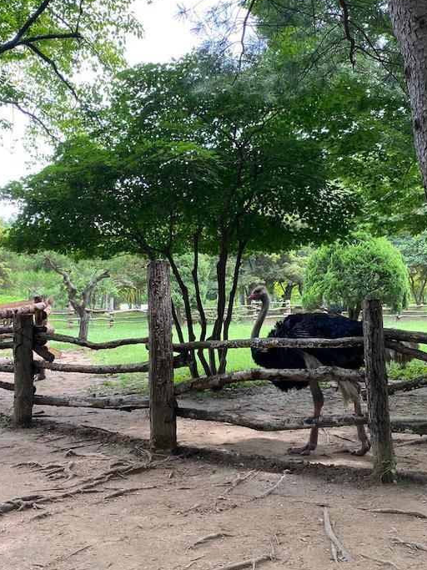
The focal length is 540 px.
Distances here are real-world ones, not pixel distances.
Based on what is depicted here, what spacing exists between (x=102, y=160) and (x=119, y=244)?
239 centimetres

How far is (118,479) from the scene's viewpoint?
13.9 ft

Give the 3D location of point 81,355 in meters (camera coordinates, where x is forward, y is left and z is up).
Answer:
(15.20, 3.65, -1.95)

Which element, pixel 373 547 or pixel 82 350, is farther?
pixel 82 350

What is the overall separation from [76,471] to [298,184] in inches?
190

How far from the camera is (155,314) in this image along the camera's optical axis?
482 cm

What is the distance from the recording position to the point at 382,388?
3840 millimetres

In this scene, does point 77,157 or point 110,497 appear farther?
point 77,157

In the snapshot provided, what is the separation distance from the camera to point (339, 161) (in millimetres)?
8193

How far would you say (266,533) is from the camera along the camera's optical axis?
3099mm

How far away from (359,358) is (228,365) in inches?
275

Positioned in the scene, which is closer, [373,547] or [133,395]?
[373,547]

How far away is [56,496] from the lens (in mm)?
3870

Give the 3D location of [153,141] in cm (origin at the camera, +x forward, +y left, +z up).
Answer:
(685, 75, 182)

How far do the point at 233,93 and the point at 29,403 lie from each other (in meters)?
4.30

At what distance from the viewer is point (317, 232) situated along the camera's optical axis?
8439 millimetres

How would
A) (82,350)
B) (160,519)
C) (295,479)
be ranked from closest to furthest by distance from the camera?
1. (160,519)
2. (295,479)
3. (82,350)

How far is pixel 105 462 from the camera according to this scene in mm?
4623

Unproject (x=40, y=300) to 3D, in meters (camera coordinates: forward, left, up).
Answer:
(15.75, 4.96, -0.42)

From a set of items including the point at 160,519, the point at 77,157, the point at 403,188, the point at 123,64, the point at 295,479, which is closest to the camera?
the point at 160,519

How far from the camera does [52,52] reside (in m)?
12.3

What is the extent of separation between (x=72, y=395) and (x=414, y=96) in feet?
25.6

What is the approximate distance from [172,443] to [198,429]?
113cm
